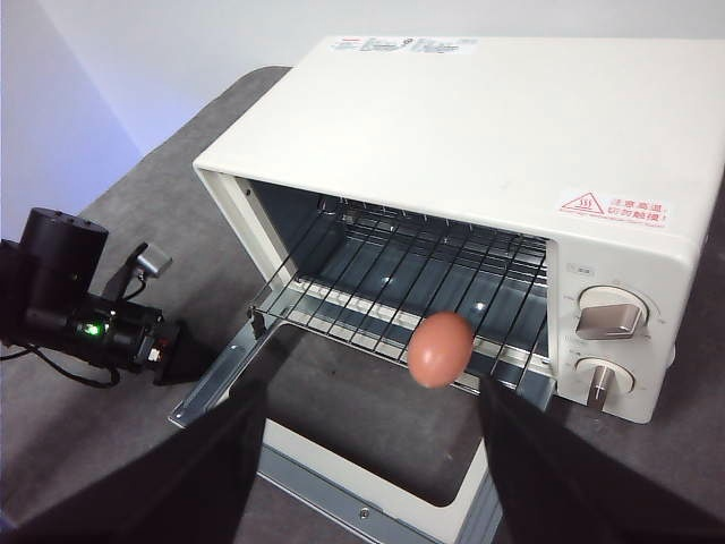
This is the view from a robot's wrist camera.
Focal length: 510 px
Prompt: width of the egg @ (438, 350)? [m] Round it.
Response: about 0.05 meters

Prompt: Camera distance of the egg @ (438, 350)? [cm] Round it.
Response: about 36 centimeters

